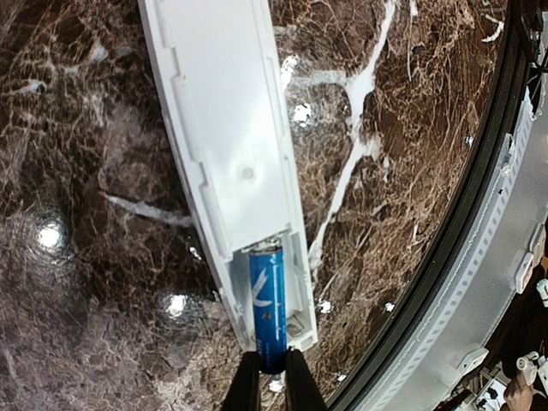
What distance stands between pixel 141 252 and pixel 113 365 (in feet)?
0.182

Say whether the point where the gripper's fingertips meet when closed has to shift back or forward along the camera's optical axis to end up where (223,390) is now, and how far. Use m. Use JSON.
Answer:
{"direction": "forward", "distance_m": 0.039}

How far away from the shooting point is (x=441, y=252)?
7.29 inches

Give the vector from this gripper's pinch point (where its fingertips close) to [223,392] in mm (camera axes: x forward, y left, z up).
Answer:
(39, 25, -43)

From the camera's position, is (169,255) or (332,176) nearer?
(169,255)

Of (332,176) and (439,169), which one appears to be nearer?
(332,176)

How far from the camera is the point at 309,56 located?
0.093 meters

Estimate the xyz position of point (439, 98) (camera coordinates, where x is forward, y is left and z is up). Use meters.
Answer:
(0.132, -0.093, 0.059)

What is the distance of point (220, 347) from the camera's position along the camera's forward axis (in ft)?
0.391

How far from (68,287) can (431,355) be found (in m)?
0.336

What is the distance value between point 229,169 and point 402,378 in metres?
0.290

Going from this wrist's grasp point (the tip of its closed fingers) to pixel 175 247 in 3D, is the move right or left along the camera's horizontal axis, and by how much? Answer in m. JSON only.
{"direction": "left", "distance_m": 0.033}

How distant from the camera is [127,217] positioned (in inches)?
3.32

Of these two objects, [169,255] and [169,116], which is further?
[169,255]

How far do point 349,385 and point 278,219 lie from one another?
19.0 centimetres

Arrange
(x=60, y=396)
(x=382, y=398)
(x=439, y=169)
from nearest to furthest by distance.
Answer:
(x=60, y=396) < (x=439, y=169) < (x=382, y=398)

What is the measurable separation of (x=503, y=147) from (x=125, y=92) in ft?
0.876

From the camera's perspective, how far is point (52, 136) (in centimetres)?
6.6

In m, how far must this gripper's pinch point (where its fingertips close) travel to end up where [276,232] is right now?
0.048

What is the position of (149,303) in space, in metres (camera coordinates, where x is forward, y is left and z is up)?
(0.097, 0.042, -0.035)

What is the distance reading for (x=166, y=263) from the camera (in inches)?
3.75

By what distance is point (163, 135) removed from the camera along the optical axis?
0.268ft

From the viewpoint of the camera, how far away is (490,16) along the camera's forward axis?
138 millimetres

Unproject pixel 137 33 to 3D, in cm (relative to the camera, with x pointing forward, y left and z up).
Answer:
(6.8, 3.7, 4.9)

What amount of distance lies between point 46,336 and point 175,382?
6.2 cm

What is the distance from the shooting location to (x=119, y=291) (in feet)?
0.296

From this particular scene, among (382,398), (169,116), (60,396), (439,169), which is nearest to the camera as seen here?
(169,116)
